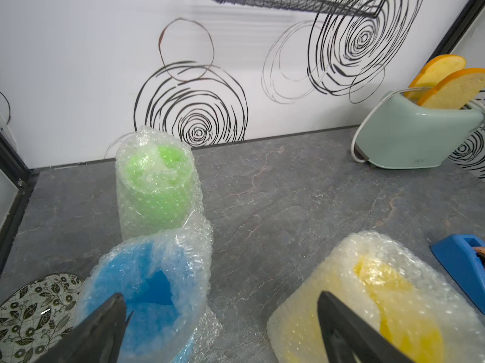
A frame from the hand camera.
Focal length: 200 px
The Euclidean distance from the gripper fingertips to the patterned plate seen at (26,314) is 12.0 inches.
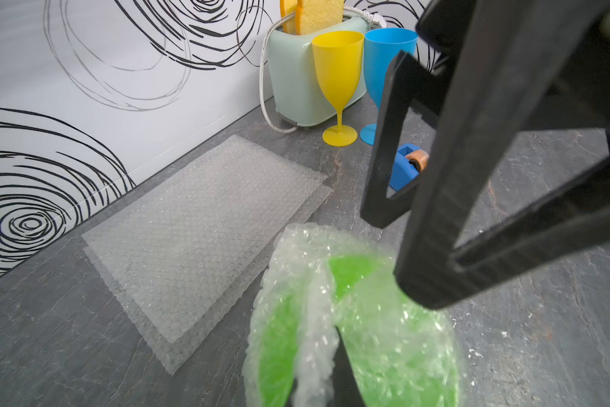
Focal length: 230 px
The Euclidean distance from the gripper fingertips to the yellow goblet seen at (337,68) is 14.7 inches.
